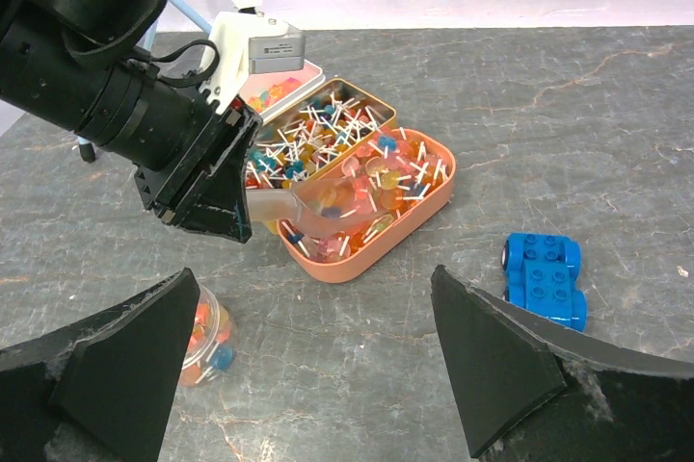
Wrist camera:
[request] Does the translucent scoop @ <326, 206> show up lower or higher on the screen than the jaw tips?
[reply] The translucent scoop @ <326, 206> is higher in the photo.
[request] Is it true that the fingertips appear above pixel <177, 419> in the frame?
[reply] Yes.
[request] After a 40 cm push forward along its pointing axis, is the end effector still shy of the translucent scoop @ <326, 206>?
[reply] No
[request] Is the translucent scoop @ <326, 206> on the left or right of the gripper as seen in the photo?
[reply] To line up with the translucent scoop @ <326, 206>, the gripper must shift right.
